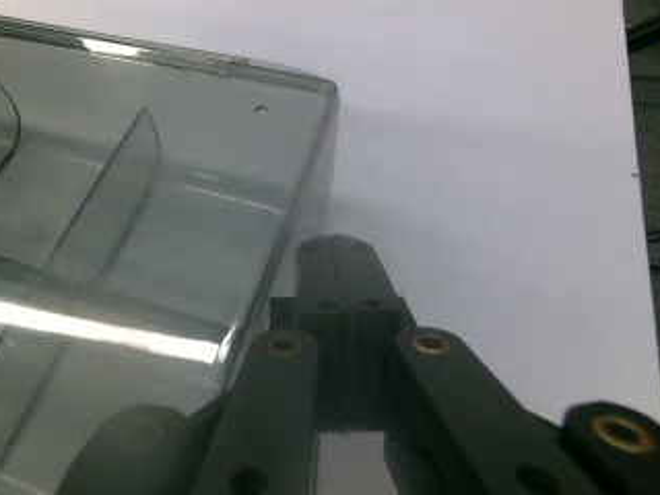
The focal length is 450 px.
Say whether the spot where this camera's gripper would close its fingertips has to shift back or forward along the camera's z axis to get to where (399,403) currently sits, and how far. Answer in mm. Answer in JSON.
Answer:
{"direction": "back", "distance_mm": 40}

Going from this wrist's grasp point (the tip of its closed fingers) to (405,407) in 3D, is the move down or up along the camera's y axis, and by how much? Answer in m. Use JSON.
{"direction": "down", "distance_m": 0.018}

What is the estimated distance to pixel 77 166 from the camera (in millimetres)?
156

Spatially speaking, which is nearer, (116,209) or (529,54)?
(116,209)

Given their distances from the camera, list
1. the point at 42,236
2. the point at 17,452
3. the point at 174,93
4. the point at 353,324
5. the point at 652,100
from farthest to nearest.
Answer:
the point at 652,100
the point at 174,93
the point at 42,236
the point at 17,452
the point at 353,324

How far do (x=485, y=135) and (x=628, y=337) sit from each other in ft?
0.261

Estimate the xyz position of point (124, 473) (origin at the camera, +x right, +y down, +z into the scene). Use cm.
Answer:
(-2.3, 2.5, 4.8)

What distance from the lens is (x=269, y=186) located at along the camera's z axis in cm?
15.4

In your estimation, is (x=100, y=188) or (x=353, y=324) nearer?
(x=353, y=324)

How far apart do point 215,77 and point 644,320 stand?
0.554 feet

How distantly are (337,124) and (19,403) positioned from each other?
0.136 meters

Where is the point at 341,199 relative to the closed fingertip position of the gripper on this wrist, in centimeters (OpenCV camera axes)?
(0.4, -2.3, 4.1)

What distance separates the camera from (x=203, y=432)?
0.196 ft

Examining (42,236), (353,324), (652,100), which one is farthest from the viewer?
(652,100)

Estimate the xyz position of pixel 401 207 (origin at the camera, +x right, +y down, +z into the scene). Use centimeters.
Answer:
(2.4, -1.4, 15.3)

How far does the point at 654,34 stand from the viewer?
934 mm

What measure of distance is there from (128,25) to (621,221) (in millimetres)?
209

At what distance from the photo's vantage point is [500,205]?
6.08 inches

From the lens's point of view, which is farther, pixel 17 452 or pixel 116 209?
pixel 116 209

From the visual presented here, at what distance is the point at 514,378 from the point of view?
0.129 metres

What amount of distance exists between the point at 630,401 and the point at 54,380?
160mm

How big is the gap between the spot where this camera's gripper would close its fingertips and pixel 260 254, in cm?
3.5

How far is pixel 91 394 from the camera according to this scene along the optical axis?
121 millimetres

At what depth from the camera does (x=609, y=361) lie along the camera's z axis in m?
0.132

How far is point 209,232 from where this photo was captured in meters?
0.145

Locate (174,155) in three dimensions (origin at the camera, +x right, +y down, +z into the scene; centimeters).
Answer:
(-5.7, -3.4, 15.9)

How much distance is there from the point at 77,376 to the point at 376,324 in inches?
3.75
